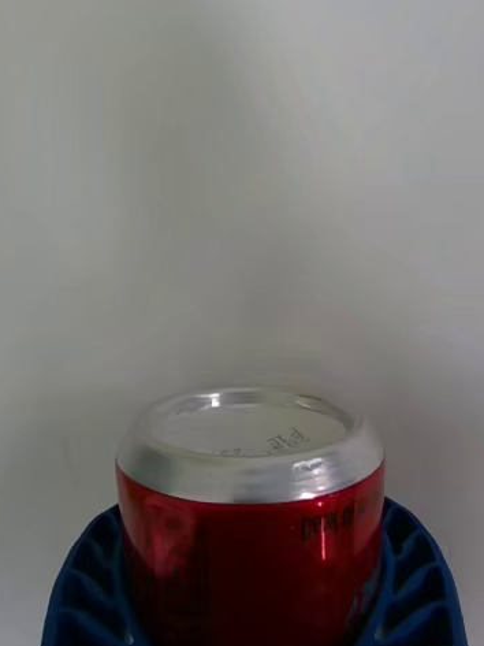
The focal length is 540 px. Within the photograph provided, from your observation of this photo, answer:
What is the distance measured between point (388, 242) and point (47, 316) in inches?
3.76

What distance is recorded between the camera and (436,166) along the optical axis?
13.3 cm

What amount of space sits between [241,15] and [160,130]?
36 mm

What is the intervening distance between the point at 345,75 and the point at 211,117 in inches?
1.41

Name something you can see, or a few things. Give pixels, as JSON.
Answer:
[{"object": "red can", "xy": [249, 546]}]

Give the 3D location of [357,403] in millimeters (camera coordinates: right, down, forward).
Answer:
(30, 21, 139)

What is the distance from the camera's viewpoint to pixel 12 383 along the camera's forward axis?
155mm

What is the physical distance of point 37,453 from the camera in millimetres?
155

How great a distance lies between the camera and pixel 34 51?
14.8 centimetres

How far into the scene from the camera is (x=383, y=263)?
0.14 m

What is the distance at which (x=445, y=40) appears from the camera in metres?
0.13

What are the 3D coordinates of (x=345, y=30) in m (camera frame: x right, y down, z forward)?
(0.026, -0.074, 0.134)

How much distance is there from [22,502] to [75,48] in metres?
0.13

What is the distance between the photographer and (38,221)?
0.15m

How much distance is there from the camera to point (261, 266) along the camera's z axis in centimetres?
14.1
